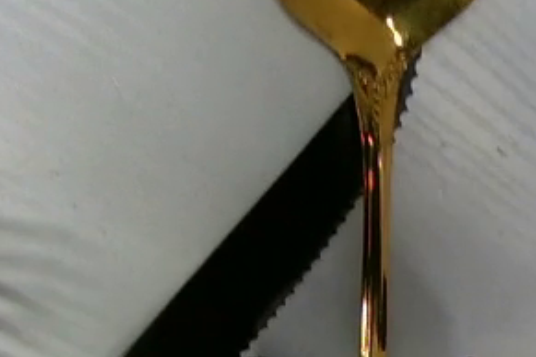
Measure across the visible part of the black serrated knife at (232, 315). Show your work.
Real size: about 1.8 cm
Opposite edges: (190, 280), (256, 336)
Size in pixels = sqrt((256 - 190)^2 + (336 - 280)^2) = 87 px
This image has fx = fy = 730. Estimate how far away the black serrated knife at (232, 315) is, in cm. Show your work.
Distance = focal length * real size / size in pixels = 730 * 1.8 / 87 = 15.1 cm
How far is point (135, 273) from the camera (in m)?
0.136
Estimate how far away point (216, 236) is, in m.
0.136
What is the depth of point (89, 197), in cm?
12.8
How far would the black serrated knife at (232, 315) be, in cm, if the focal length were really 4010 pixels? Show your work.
Distance = focal length * real size / size in pixels = 4010 * 1.8 / 87 = 83.0 cm
